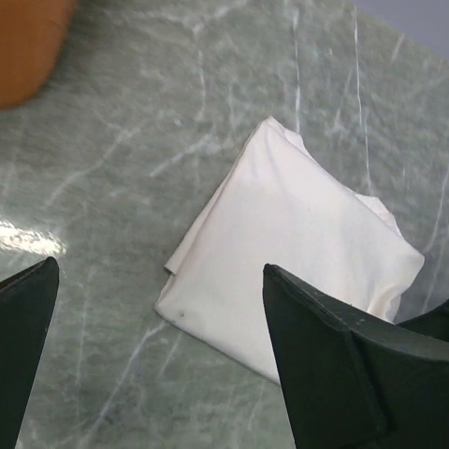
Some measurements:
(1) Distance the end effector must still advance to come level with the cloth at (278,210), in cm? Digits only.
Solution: 17.2
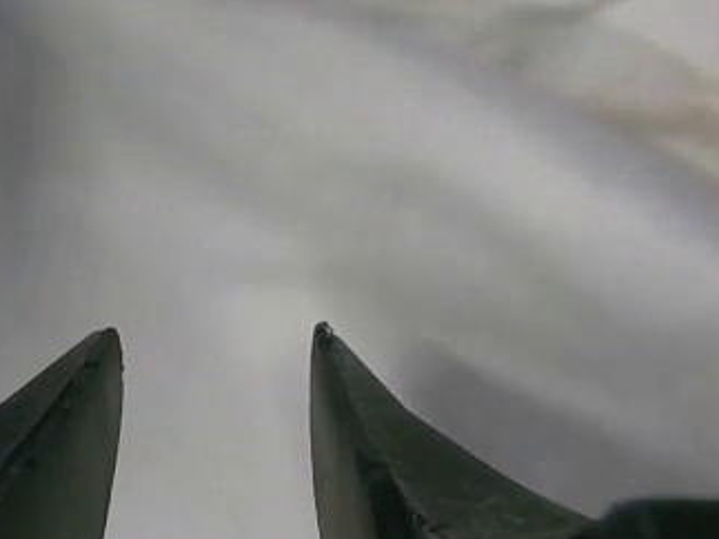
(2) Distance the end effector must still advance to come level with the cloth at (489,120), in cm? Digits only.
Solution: 4.3
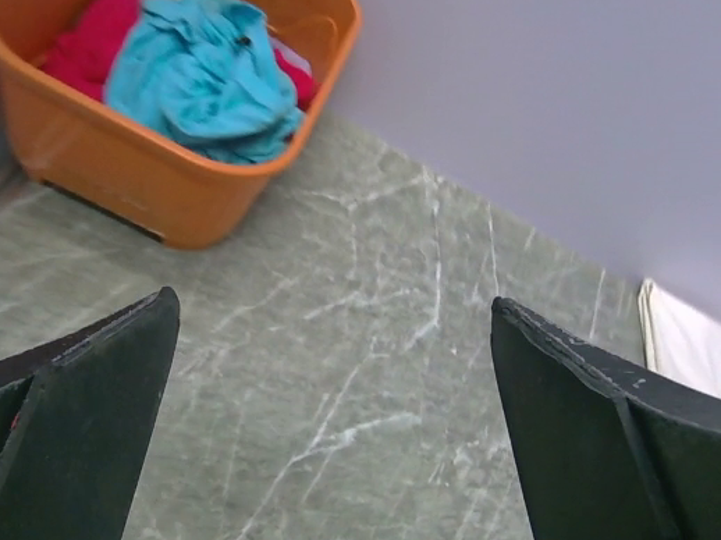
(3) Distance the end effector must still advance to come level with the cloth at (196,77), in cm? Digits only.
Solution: 37.0
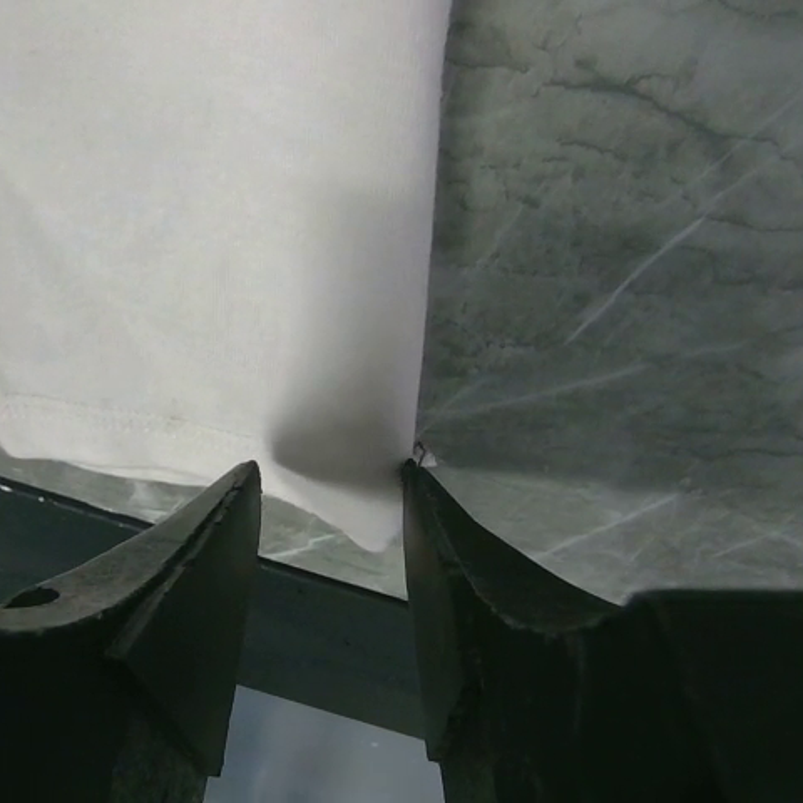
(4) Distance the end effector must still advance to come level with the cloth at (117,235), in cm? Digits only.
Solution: 2.1
